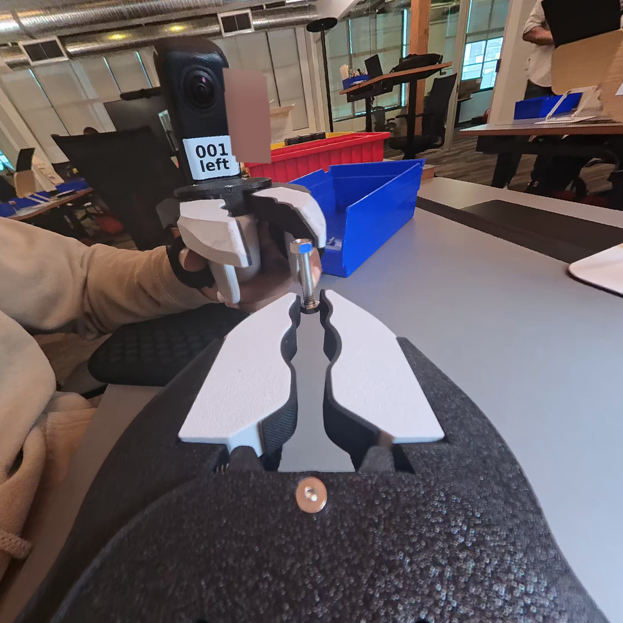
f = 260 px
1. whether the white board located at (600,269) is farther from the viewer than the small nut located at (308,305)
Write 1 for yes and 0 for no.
1
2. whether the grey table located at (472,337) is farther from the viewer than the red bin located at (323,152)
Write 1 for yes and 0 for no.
0
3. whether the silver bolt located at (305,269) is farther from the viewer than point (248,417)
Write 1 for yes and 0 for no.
1
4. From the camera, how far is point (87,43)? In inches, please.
177.3
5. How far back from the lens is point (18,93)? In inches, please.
192.2
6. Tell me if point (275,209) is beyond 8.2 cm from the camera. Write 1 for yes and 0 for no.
1
